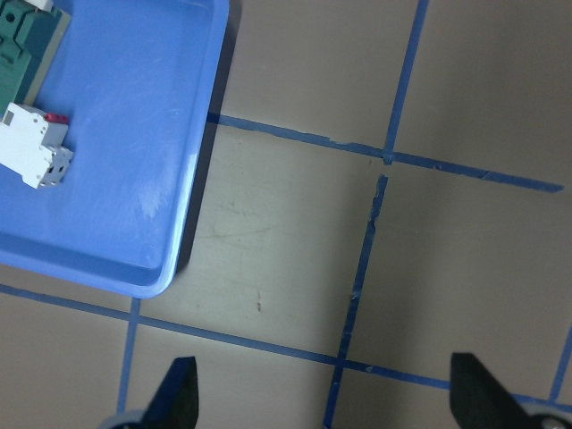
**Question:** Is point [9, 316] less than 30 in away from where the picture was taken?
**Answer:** yes

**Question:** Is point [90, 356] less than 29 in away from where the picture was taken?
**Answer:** yes

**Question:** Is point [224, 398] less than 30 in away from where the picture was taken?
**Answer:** yes

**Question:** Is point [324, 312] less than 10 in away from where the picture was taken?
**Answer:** no

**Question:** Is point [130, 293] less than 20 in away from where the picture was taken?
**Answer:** yes

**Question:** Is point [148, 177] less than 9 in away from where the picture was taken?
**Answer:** no

